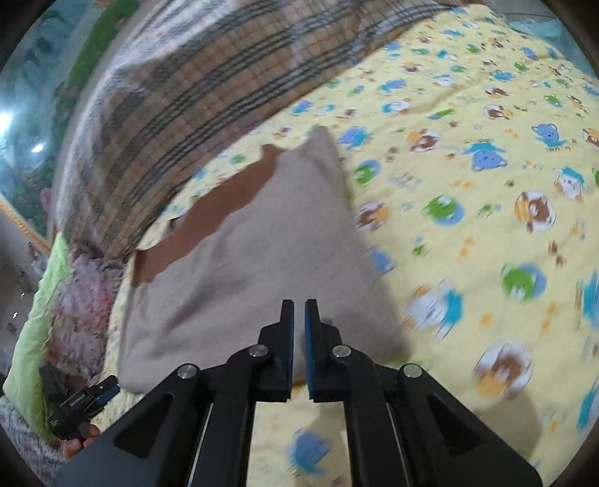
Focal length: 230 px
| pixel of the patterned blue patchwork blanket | Patterned blue patchwork blanket not visible |
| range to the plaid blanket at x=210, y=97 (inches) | 13.3 |
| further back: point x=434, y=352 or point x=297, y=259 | point x=297, y=259 |
